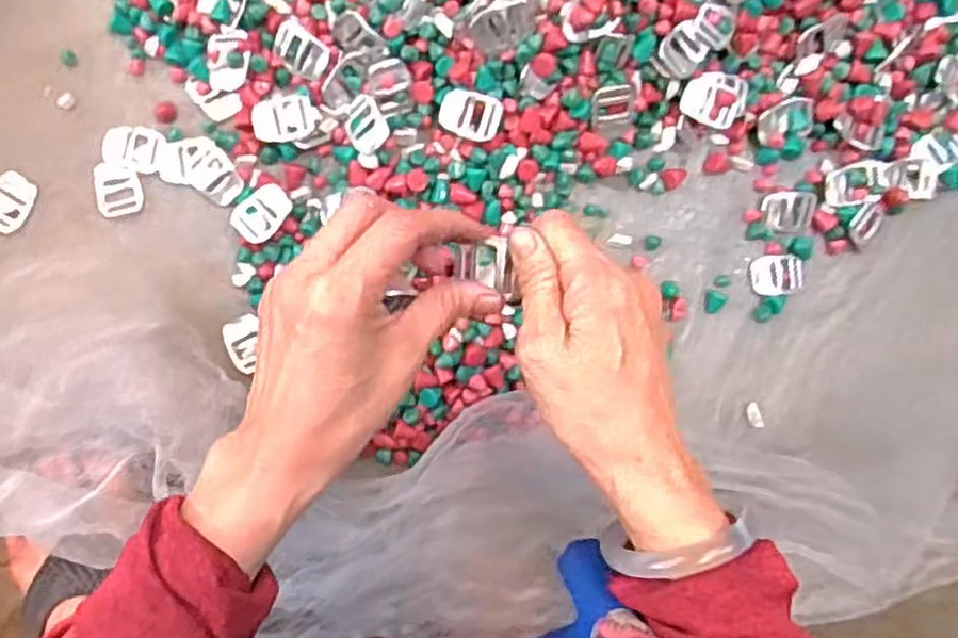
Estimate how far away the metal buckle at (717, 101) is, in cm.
52.9
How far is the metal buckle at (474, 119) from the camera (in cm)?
51.6
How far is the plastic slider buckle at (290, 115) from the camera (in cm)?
51.8
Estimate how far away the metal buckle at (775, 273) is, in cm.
55.9
